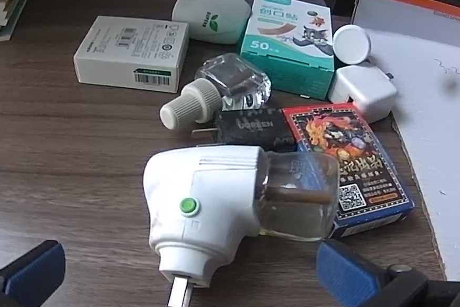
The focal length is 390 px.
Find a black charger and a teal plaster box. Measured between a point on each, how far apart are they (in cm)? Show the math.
Black charger: at (254, 127), depth ≈ 23.2 cm
Teal plaster box: at (287, 41), depth ≈ 27.7 cm
Difference across the image ≈ 7.6 cm
Depth difference = 27.7 - 23.2 = 4.5 cm
Distance = √(difference across the image² + depth difference²) = √(7.6² + 4.5²) = 8.8 cm
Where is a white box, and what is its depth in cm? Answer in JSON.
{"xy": [129, 50], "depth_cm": 26.9}
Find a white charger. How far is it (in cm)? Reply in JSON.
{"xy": [365, 94], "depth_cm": 25.1}
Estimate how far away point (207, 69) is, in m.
0.253
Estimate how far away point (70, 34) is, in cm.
32.5
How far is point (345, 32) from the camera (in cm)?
26.6
